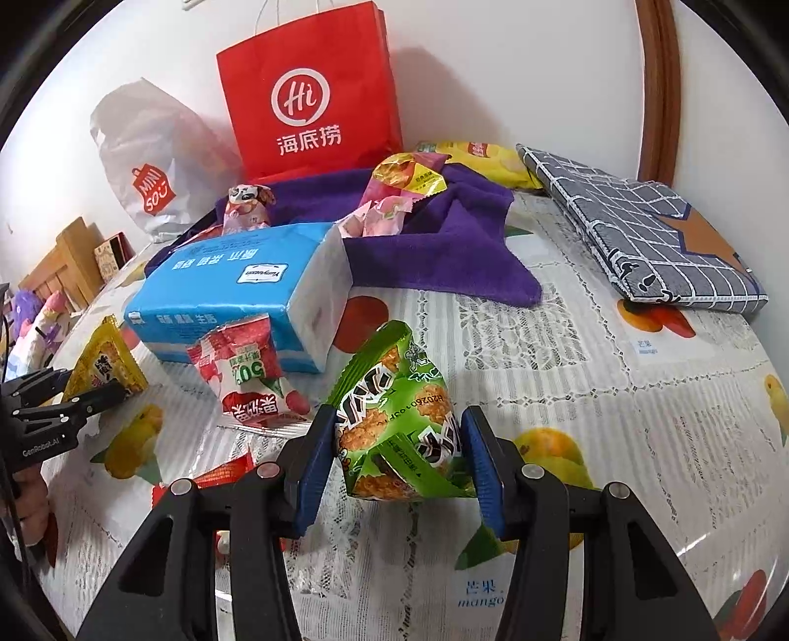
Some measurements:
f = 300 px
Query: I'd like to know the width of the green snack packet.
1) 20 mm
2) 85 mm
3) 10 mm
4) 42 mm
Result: 4) 42 mm
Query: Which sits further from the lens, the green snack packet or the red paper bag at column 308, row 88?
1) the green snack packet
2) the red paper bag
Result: 2) the red paper bag
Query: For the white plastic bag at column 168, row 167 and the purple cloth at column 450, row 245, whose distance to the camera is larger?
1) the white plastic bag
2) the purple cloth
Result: 1) the white plastic bag
